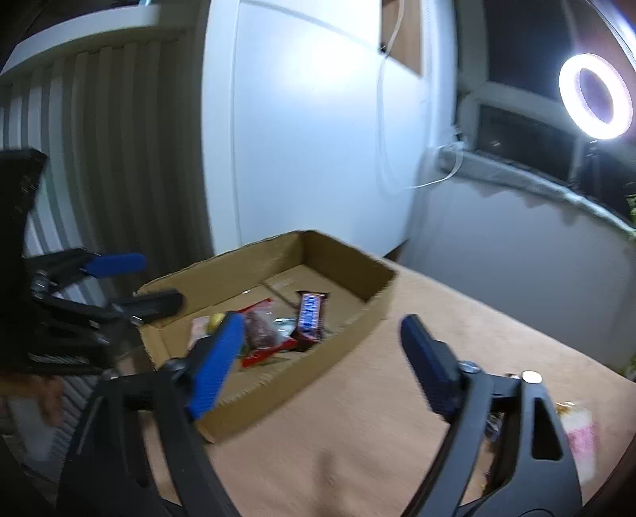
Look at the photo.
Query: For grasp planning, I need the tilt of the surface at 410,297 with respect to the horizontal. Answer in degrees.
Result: 0
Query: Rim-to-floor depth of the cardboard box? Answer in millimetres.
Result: 59
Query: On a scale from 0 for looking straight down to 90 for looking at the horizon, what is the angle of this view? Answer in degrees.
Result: 59
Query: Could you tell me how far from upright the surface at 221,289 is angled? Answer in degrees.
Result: 8
